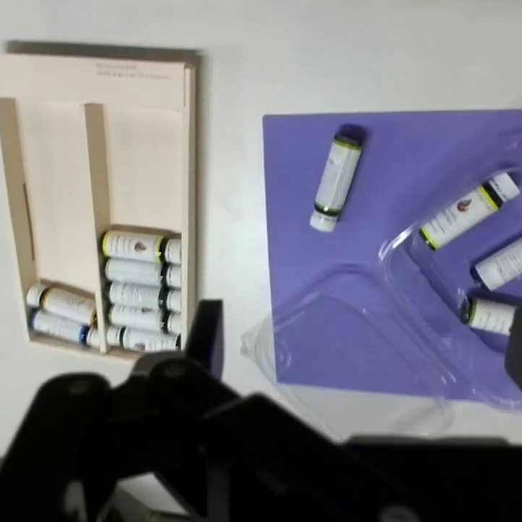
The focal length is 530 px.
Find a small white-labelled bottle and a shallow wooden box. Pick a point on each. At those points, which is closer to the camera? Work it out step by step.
Small white-labelled bottle: pixel (67, 305), depth ≈ 53.2 cm
Shallow wooden box: pixel (93, 113), depth ≈ 46.1 cm
Compare the depths: 46.1 < 53.2
Answer: shallow wooden box
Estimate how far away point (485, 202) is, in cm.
41.5
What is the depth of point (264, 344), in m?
0.526
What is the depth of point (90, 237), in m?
0.514
